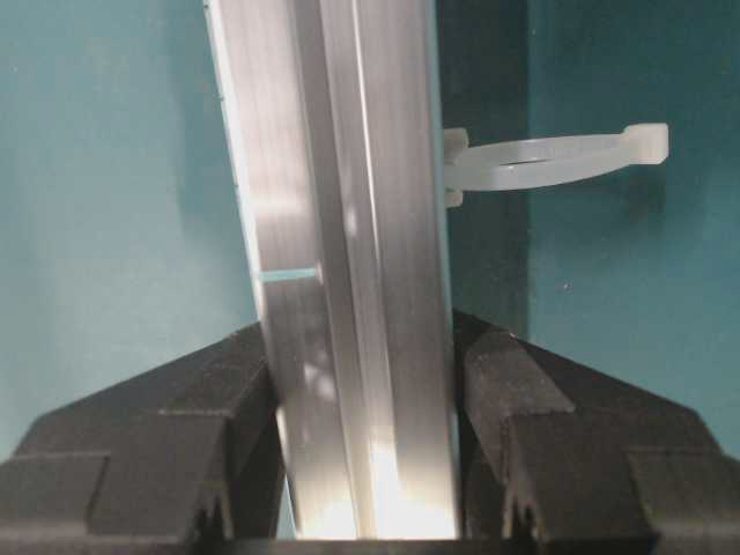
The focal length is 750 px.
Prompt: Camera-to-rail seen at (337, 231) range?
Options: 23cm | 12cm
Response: 12cm

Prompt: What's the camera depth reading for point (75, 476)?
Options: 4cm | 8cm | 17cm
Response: 8cm

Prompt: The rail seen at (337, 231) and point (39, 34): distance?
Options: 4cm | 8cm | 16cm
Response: 8cm

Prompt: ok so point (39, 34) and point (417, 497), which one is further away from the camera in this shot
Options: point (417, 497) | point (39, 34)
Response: point (39, 34)

